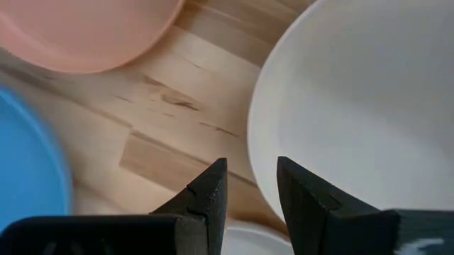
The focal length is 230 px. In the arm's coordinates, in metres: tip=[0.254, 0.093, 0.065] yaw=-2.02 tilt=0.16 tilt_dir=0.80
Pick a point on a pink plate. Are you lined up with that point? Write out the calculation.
Pink plate: at (79, 36)
Going straight down, the gripper lands at: (259, 125)
Gap right in the picture ≈ -0.143 m
Gap up in the picture ≈ 0.064 m
Picture right, in the arm's axes = (cos(yaw), sin(yaw)) = (cos(-2.02), sin(-2.02)) = (-0.434, -0.901)
Picture up, in the arm's axes = (-sin(yaw), cos(yaw)) = (0.901, -0.434)
Move = gap right · picture right + gap up · picture up = -0.143 · (-0.434, -0.901) + 0.064 · (0.901, -0.434) = (0.120, 0.101) m
Target = tip + move = (0.254, 0.093) + (0.120, 0.101) = (0.374, 0.194) m
Length of the move = √(0.120² + 0.101²) = 0.157 m
Lined up (within 0.02 m)? 0.157 ≥ 0.02, so no
